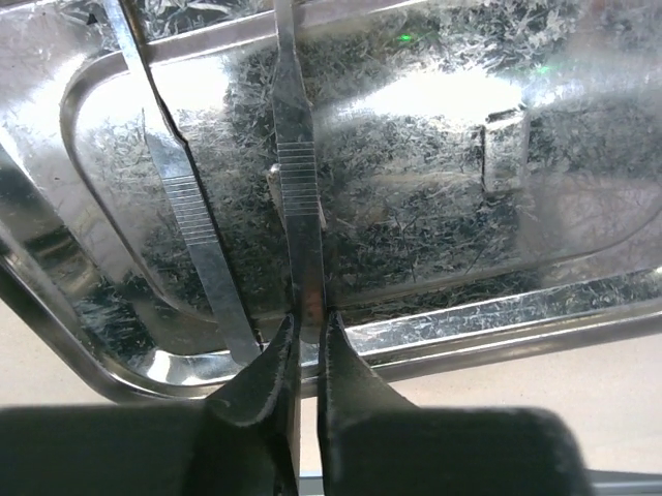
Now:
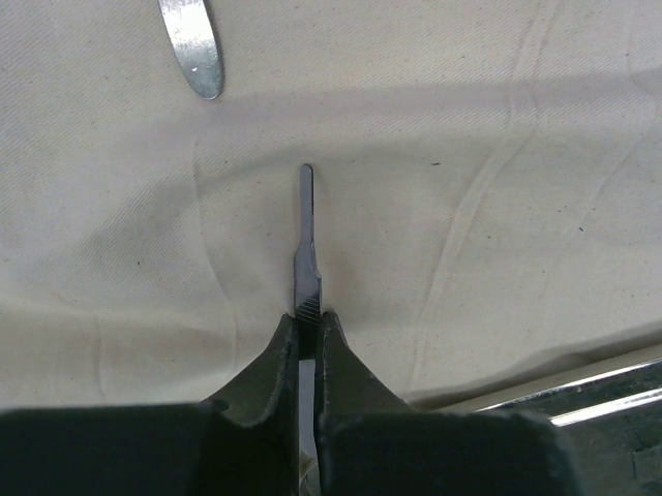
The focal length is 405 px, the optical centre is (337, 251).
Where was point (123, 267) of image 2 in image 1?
out of view
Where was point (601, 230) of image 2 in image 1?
out of view
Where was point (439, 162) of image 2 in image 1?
out of view
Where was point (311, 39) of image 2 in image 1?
out of view
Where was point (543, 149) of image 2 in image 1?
out of view
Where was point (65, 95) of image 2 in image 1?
out of view
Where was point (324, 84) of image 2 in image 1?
out of view
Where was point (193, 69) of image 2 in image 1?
out of view
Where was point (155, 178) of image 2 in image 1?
out of view
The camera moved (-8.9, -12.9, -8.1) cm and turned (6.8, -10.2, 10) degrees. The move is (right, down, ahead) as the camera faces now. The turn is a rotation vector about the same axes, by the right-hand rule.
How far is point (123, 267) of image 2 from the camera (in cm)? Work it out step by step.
Match in image 1: out of view, so can't triangulate
Depth by eye ≈ 13.1 cm
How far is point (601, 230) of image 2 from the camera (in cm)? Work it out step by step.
Match in image 1: out of view, so can't triangulate
Depth by eye ≈ 12.6 cm
